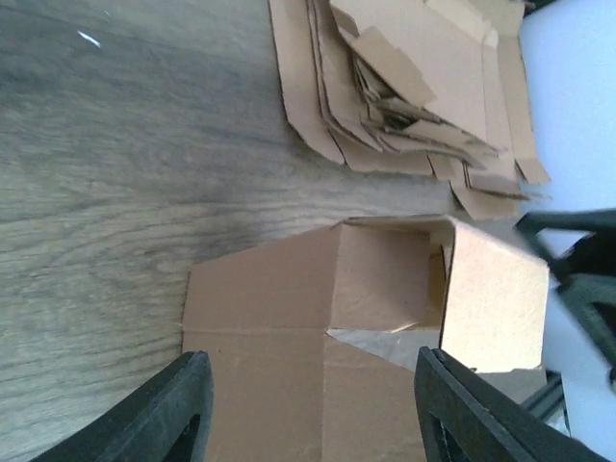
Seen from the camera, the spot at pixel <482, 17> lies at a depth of 612 mm.
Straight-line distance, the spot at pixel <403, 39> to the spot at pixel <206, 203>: 345 mm.
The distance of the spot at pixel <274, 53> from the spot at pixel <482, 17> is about 420 mm.
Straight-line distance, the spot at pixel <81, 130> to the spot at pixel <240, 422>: 229 mm.
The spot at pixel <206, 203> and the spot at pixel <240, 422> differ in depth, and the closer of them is the spot at pixel <240, 422>.
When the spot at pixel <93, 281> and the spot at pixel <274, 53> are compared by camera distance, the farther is the spot at pixel <274, 53>.
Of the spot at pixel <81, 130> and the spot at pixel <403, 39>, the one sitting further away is the spot at pixel <403, 39>.
